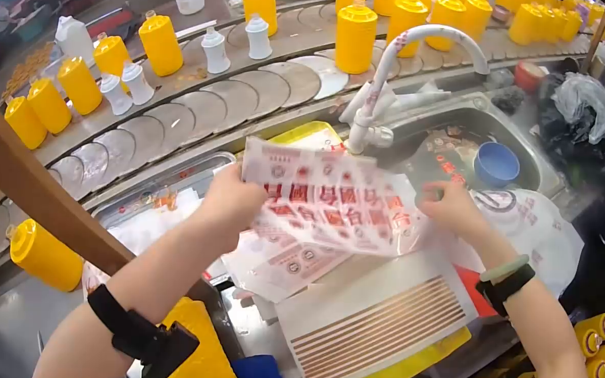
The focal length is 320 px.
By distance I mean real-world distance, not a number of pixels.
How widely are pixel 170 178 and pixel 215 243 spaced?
0.36 meters

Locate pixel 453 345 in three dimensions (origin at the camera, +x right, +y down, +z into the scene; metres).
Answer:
(0.225, 0.232, 0.389)

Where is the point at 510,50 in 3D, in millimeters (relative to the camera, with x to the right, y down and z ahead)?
(719, -522, 859)

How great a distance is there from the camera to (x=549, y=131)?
61.3 cm

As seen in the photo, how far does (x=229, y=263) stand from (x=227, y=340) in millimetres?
121

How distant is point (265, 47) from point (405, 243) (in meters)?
0.58

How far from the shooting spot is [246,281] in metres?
0.46

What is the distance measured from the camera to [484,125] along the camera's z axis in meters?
0.70

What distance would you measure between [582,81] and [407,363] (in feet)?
2.57

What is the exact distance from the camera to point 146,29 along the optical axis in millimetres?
658

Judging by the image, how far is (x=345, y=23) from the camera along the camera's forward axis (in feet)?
2.12

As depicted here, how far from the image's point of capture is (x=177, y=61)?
2.547 ft

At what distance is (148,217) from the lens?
1.837 ft

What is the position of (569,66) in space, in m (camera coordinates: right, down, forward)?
(0.976, -0.506, 0.793)

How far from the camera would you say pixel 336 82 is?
71.9 centimetres

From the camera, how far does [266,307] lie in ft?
1.44

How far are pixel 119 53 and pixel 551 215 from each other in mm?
1063

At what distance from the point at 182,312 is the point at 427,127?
2.114 ft
